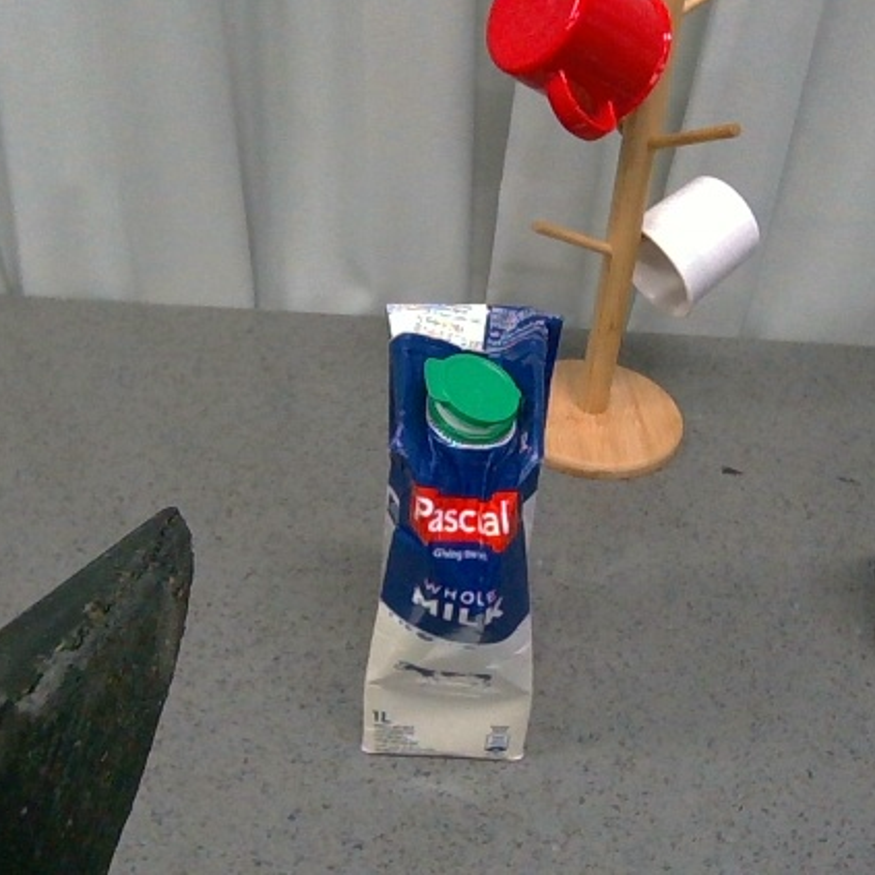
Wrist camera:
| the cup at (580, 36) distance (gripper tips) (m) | 0.349 |
